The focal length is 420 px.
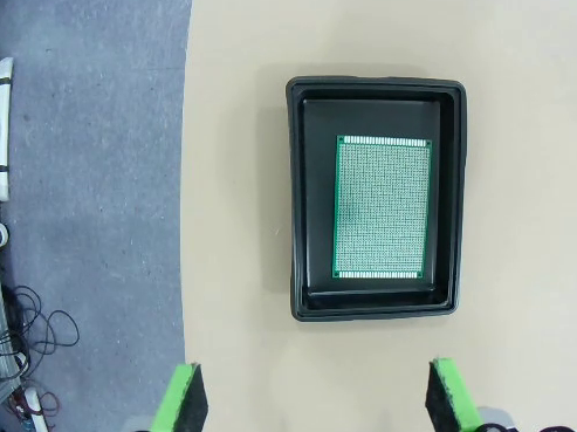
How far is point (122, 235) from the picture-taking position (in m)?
1.26

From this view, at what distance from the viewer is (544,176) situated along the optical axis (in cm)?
33.7

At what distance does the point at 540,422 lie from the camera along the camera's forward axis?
380mm

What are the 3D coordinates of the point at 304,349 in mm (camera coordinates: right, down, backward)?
(14, 121, -370)

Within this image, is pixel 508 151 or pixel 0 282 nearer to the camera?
pixel 508 151

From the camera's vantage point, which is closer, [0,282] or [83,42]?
[83,42]

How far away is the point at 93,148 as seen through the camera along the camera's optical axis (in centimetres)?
121.9

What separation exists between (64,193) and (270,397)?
1.15 meters

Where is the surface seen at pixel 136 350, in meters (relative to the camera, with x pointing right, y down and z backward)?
(-0.526, 0.452, -1.327)

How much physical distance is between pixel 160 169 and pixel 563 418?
3.821 ft

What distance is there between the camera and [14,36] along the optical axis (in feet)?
3.81

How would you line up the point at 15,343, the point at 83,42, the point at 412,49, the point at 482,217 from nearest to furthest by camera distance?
the point at 412,49
the point at 482,217
the point at 83,42
the point at 15,343

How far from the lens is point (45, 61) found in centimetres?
117.6

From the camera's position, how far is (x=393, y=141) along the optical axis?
335mm

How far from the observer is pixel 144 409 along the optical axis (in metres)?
1.37

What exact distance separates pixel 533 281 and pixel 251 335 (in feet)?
0.90

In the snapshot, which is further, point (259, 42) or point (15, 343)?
point (15, 343)

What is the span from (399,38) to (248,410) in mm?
369

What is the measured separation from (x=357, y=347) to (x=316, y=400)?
0.229 feet

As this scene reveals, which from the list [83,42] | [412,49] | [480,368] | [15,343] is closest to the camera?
[412,49]

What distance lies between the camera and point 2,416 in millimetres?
1420

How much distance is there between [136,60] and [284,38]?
3.342ft

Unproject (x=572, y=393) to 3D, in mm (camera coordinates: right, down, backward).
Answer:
(325, 202, -374)
